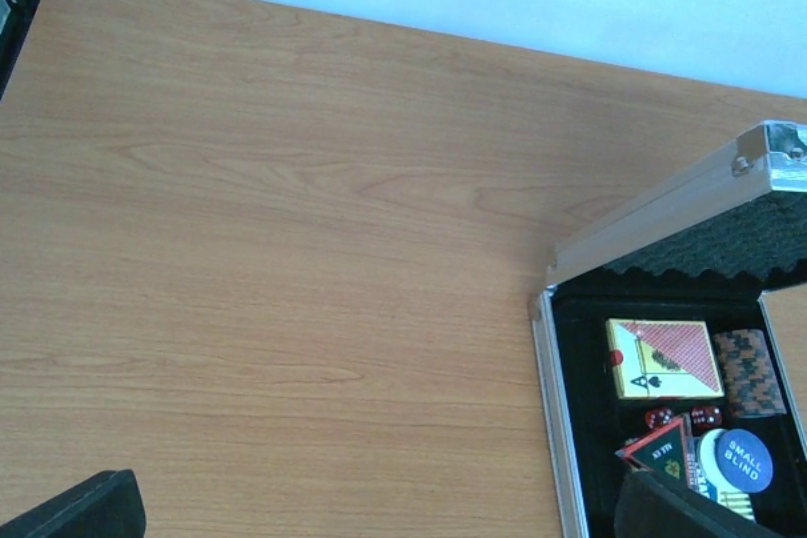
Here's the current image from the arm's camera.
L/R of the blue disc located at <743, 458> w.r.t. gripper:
right
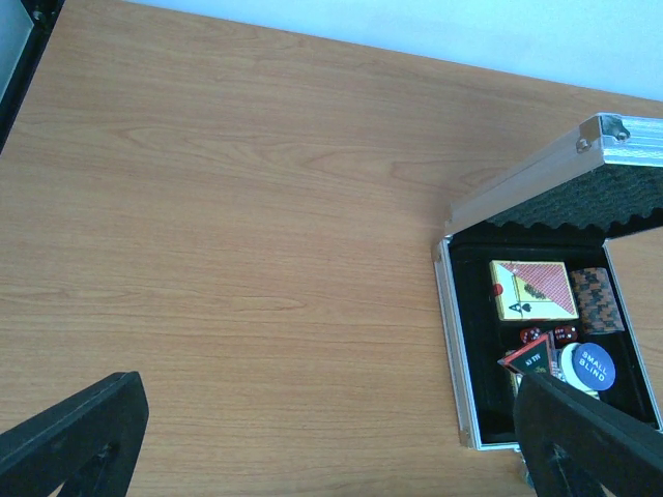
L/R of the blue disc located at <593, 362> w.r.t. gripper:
right
